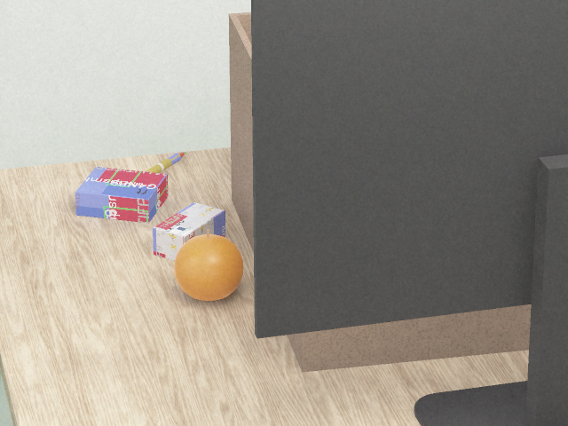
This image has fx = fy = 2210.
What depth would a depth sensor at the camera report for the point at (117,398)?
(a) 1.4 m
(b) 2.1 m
b
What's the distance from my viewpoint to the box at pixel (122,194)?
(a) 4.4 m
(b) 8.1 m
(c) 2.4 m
c
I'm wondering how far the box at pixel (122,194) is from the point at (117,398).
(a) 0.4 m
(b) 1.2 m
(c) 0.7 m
a
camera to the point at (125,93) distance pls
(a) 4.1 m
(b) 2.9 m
b
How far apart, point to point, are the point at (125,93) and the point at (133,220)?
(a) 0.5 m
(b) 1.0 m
a
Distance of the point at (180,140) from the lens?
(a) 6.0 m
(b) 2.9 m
b
